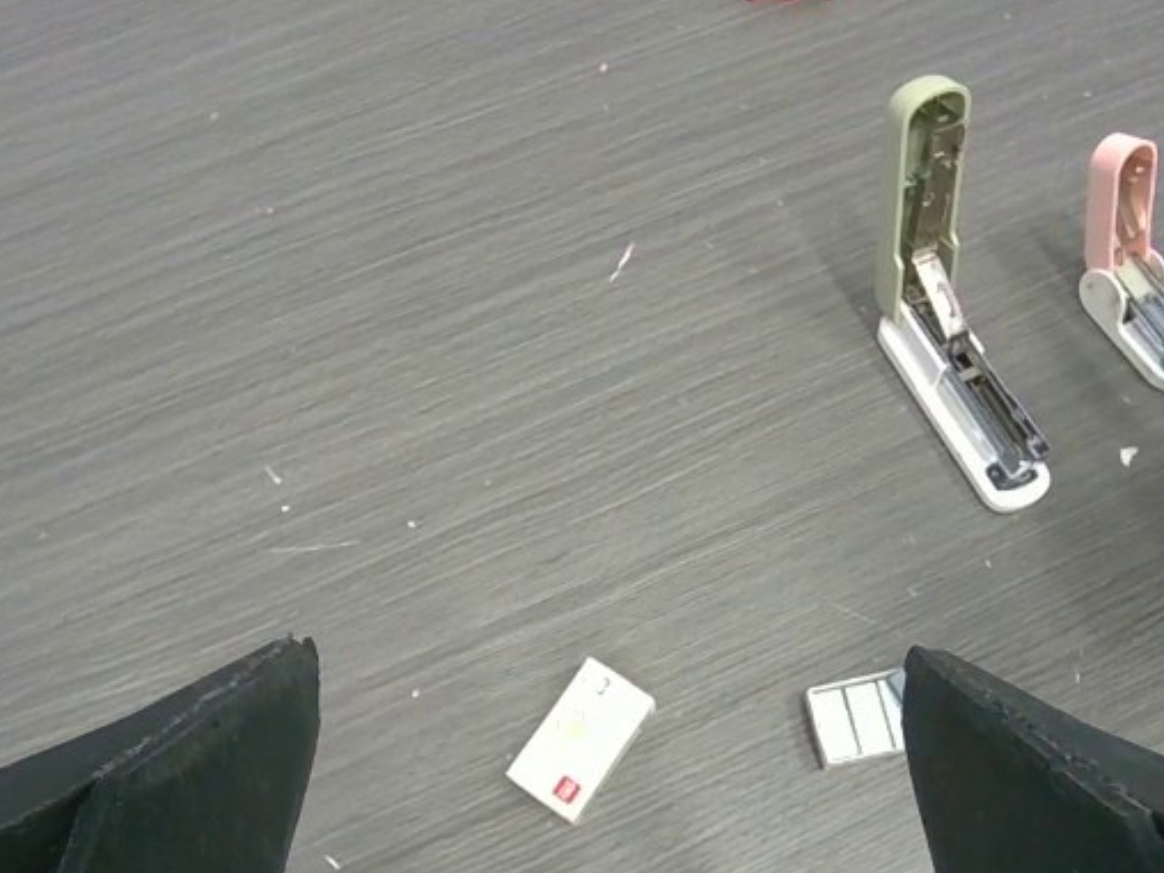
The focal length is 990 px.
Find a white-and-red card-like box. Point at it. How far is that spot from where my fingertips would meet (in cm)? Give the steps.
Where the fingertips would meet: pixel (608, 661), depth ~ 14.9 cm
White-and-red card-like box: pixel (562, 766), depth ~ 36.5 cm
Ahead = object depth - fingertip depth = 36.5 - 14.9 = 21.6 cm
Right of the fingertips ~ -2.0 cm
Down from the fingertips ~ 6.5 cm
Straight-line distance = sqrt(ahead**2 + right**2 + down**2) = sqrt(21.6**2 + (-2.0)**2 + 6.5**2) = 22.6 cm
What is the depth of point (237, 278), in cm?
46.7
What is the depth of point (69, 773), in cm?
9.0
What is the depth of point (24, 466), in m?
0.434
